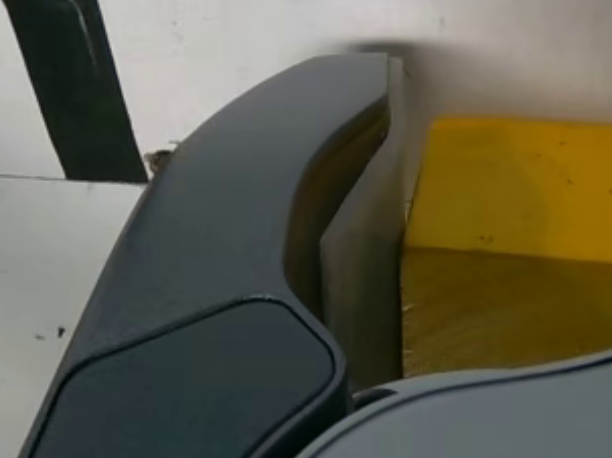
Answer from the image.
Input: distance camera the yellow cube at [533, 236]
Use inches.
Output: Maybe 4.5 inches.
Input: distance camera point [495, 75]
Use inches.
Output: Maybe 5.3 inches.
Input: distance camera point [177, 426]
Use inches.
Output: Maybe 2.7 inches.
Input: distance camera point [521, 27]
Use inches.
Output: Maybe 5.1 inches.
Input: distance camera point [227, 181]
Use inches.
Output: Maybe 3.7 inches.
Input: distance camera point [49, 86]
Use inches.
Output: Maybe 6.3 inches.
